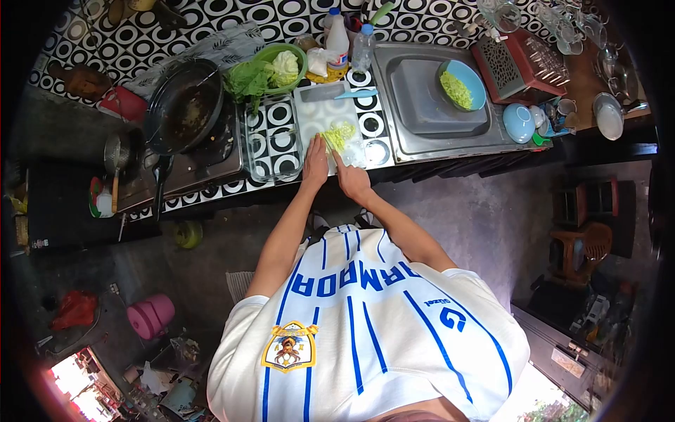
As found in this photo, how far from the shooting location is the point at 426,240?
435 mm

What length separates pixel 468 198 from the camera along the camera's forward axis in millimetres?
1560

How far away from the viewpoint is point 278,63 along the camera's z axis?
0.616 m

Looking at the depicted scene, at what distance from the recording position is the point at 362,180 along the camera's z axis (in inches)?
23.87

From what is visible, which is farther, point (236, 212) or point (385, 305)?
point (236, 212)

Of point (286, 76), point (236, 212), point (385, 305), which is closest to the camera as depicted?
point (385, 305)

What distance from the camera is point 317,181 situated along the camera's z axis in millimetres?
586

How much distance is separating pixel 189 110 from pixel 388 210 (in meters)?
0.687

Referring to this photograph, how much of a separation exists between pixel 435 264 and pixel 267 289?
318 mm

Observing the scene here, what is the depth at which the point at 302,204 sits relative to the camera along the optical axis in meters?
0.522

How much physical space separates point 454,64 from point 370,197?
713 millimetres

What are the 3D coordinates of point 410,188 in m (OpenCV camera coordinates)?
(0.555, -0.119, 1.538)

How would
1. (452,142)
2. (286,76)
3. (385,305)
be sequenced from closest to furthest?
(385,305), (286,76), (452,142)

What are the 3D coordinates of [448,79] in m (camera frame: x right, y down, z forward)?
(0.412, -0.458, 0.615)

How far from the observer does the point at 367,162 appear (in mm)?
705

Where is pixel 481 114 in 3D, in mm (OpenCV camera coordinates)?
(577, -356, 658)

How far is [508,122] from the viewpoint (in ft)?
2.226

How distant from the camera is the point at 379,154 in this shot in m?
0.703

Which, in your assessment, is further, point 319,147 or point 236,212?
point 236,212

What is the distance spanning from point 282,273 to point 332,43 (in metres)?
0.643

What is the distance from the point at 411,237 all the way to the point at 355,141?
383 mm

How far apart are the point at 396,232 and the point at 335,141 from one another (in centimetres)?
36.5

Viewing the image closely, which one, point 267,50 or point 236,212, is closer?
point 267,50
